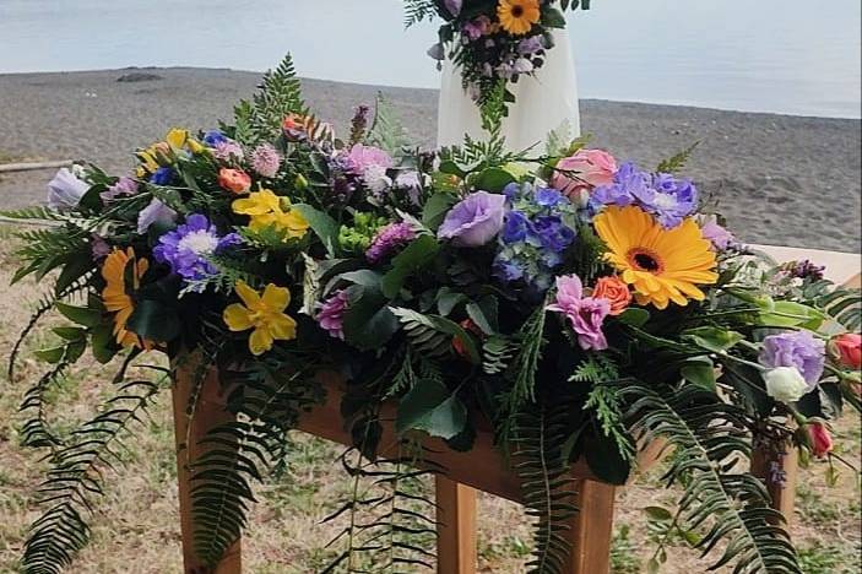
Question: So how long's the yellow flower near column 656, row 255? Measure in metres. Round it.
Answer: 0.1 m.

